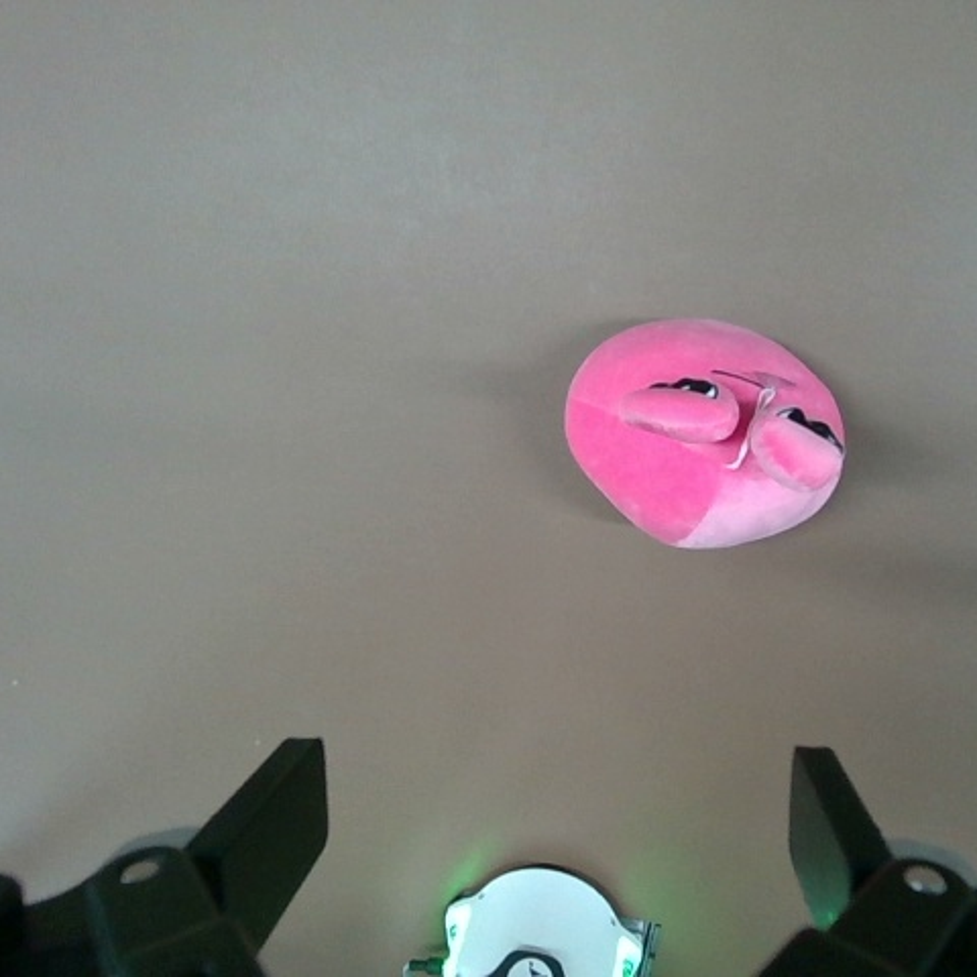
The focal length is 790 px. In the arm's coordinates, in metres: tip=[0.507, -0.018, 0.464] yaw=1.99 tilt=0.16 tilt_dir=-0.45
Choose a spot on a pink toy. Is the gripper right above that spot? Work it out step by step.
Pink toy: at (705, 432)
Spot straight below the gripper: (655, 497)
Gap right in the picture: about 0.030 m
Gap up in the picture: about 0.047 m
Picture right, in the arm's axes = (cos(yaw), sin(yaw)) = (cos(1.99), sin(1.99)) = (-0.407, 0.913)
Picture up, in the arm's axes = (-sin(yaw), cos(yaw)) = (-0.913, -0.407)
Move = gap right * picture right + gap up * picture up = 0.030 * (-0.407, 0.913) + 0.047 * (-0.913, -0.407) = (-0.055, 0.008) m
Target = tip + move = (0.507, -0.018) + (-0.055, 0.008) = (0.452, -0.010) m
Distance to move = sqrt((-0.055)^2 + 0.008^2) = 0.056 m
Lined up (within 0.02 m)? 0.056 >= 0.02, so no
